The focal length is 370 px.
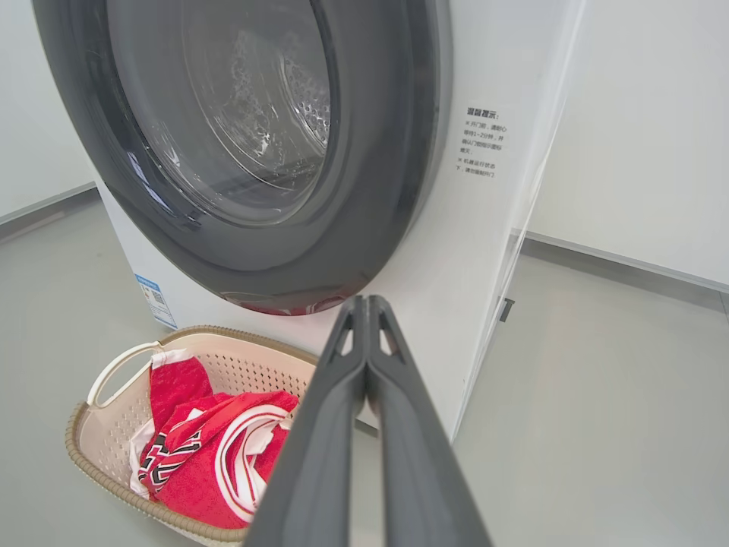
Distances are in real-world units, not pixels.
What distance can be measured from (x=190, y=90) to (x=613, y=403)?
758 mm

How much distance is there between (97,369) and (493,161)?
723mm

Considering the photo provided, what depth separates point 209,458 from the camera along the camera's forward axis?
0.401 m

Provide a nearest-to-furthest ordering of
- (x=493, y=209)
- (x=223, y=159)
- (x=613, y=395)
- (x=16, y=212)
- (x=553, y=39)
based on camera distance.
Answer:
(x=553, y=39) < (x=493, y=209) < (x=223, y=159) < (x=613, y=395) < (x=16, y=212)

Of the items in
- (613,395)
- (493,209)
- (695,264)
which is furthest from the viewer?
(695,264)

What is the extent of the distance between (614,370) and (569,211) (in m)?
0.369

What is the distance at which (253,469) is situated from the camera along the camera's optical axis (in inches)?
17.05

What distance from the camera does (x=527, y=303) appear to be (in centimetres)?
81.7

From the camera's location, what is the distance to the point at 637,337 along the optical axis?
2.382 feet

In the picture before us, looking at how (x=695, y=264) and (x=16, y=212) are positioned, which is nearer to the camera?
(x=695, y=264)

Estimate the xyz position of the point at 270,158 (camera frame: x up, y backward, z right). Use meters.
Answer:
(0.130, -0.428, -0.108)

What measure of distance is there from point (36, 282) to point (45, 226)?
0.391 meters

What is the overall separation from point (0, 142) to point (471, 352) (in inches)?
47.59

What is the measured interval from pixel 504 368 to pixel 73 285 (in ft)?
3.211

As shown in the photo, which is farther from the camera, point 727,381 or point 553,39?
point 727,381

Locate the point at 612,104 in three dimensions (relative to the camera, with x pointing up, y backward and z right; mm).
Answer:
(325, -741, 476)

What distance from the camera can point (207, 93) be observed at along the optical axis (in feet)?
1.447

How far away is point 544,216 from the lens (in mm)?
882

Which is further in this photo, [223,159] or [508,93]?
[223,159]

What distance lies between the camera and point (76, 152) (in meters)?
1.045

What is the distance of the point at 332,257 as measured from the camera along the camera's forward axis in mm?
348

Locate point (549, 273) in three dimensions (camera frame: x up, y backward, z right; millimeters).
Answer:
(-2, -917, 446)

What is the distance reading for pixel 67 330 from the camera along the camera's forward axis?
0.715 m
